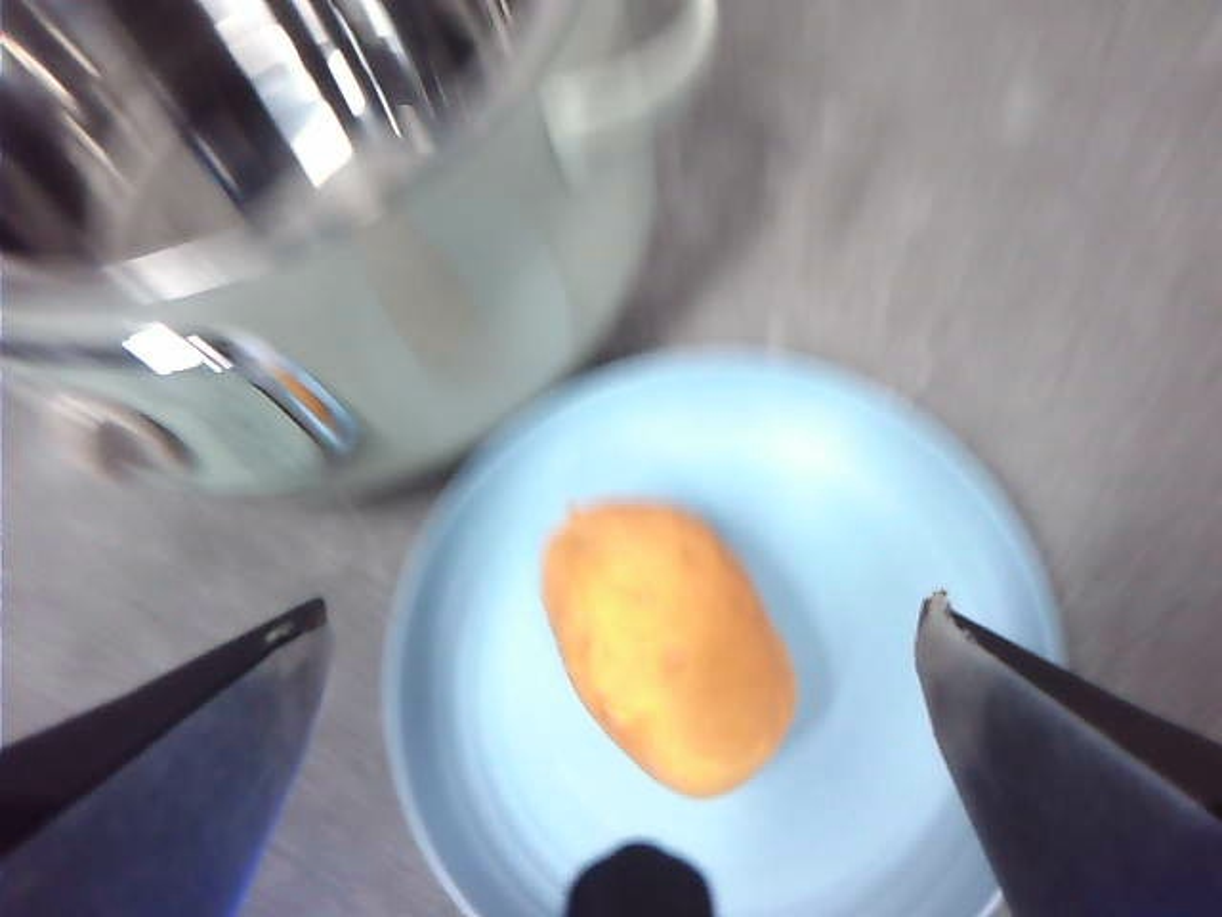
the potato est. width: 6 centimetres
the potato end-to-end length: 9 centimetres
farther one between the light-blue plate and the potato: The light-blue plate
